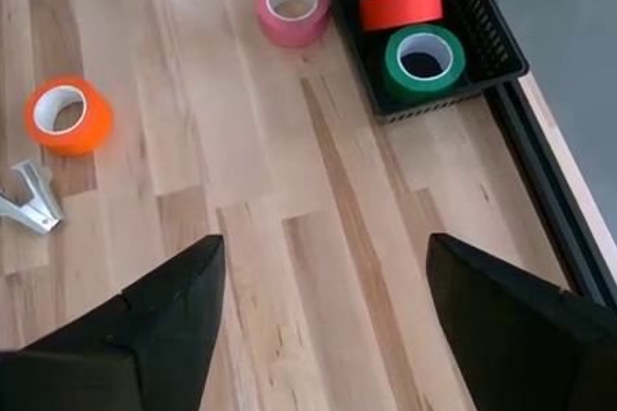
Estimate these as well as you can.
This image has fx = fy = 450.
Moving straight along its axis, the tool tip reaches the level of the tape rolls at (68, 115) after 27.4 cm.
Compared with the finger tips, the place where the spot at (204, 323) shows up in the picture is lower.
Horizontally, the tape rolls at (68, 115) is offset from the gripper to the left.
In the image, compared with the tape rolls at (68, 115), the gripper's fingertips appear lower.
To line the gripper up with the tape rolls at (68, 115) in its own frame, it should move 19.8 cm to the left and 3.0 cm down.
